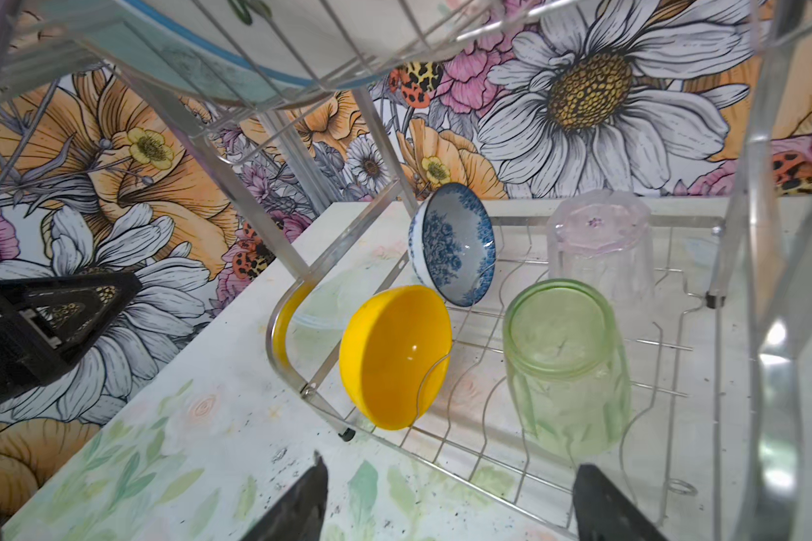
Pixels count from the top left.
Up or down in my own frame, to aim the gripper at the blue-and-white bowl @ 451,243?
It's down in the gripper's frame.
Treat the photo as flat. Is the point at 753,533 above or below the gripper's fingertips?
In the photo, the point at 753,533 is below the gripper's fingertips.
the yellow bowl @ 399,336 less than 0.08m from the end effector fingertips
no
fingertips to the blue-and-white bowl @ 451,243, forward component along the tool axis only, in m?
About 0.304m along the axis.
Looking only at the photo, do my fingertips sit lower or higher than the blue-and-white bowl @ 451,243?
In the photo, the fingertips appear lower than the blue-and-white bowl @ 451,243.
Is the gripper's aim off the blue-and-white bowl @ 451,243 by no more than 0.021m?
no
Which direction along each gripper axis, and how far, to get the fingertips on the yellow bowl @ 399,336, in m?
Go 0.041m left, 0.070m down and 0.178m forward.
